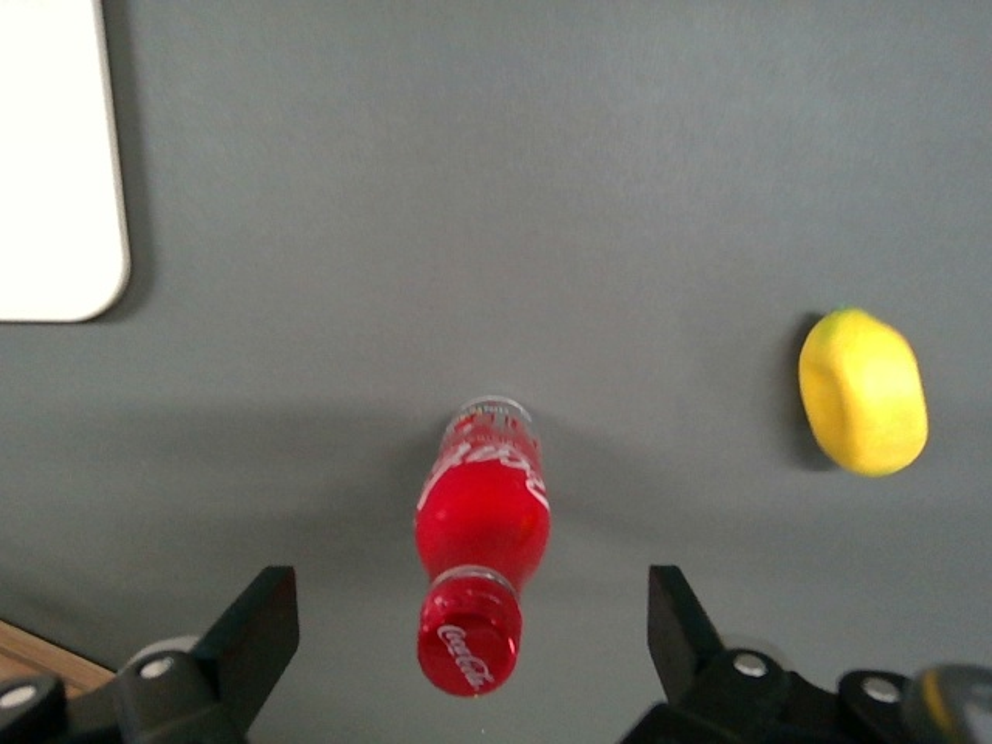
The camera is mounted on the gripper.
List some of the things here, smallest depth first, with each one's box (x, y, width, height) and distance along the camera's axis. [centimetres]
1. red coca-cola bottle: [415, 397, 135, 299], 18.6 cm
2. yellow lemon: [798, 308, 130, 168], 27.6 cm
3. white plastic tray: [0, 0, 129, 322], 30.6 cm

